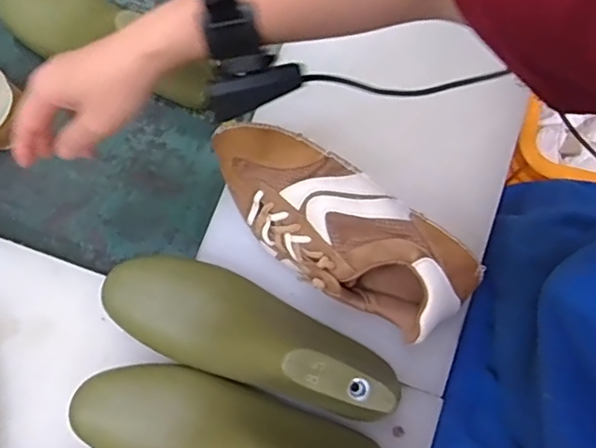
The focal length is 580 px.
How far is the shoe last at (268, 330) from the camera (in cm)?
46.5
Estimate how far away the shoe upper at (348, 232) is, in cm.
47.7
